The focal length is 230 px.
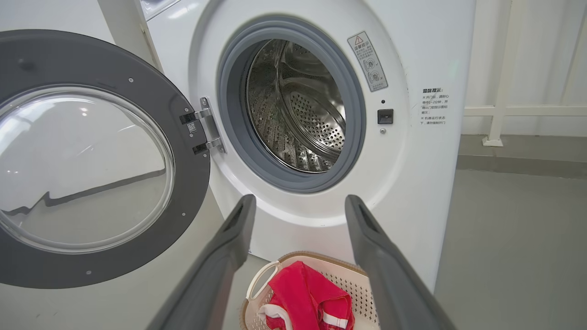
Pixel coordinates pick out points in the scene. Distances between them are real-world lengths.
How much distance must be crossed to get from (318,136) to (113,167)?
554 millimetres

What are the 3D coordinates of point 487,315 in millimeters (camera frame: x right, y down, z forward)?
(429, 328, 462)

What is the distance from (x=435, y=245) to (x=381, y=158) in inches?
6.88

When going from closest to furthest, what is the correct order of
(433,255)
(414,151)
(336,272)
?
(414,151) < (433,255) < (336,272)

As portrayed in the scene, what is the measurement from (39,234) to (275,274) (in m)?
0.439

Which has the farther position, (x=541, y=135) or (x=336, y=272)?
(x=541, y=135)

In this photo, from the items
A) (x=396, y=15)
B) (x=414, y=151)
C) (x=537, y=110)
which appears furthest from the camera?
(x=537, y=110)

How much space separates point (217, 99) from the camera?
0.520 meters

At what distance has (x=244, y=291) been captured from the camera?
24.58 inches

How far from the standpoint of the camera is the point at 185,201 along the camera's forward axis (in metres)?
0.534

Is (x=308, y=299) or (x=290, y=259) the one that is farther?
(x=290, y=259)

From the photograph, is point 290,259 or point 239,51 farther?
point 290,259

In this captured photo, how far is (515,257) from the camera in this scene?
0.566 m

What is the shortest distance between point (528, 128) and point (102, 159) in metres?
1.508

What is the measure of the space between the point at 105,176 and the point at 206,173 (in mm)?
203

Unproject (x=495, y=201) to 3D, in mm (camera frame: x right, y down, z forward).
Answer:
(721, 131, 763)

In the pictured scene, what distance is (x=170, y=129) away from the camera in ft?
1.572

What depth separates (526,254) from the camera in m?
0.567

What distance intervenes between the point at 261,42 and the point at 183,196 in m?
0.376

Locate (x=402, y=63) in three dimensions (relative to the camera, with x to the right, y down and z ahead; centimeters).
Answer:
(14.3, -12.8, 28.2)

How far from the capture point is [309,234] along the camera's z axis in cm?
53.3

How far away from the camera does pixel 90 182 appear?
0.405 m

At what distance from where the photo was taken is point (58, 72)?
349mm
